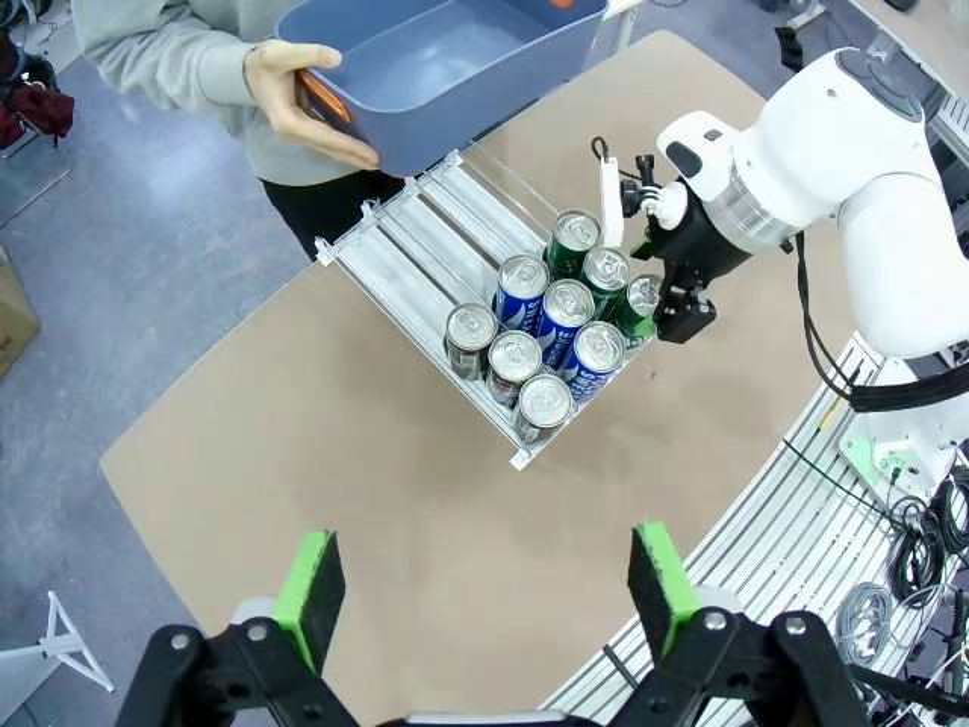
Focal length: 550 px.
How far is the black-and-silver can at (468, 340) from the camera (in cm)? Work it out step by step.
Physical size ≈ 4.3 cm
Opposite edges: (446, 334), (488, 346)
Apparent size = √((488 - 446)² + (346 - 334)²) = 44 px
Depth = focal length × physical size / apparent size = 550 × 4.3 / 44 = 53.8 cm
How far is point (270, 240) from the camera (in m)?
1.70
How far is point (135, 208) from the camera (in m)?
1.73
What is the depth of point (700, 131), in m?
0.38
